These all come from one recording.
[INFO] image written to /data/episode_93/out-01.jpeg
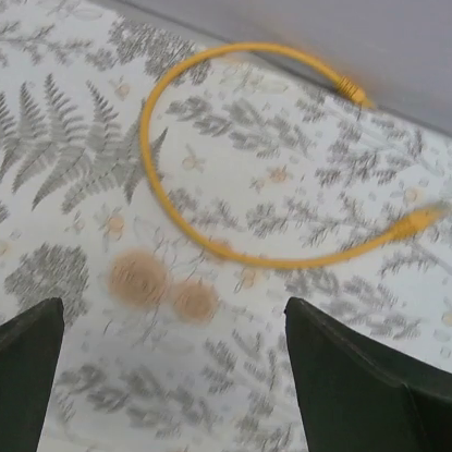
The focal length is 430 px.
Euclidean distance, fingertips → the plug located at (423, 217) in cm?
around 23.1 cm
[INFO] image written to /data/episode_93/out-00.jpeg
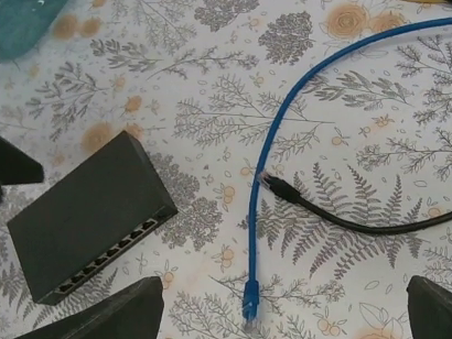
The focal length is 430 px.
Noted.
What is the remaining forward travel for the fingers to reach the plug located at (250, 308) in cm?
around 9.0 cm
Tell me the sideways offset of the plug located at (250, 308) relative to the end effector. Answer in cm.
left 2.8 cm
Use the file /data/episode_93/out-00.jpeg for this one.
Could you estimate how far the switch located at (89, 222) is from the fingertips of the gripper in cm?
around 32.1 cm
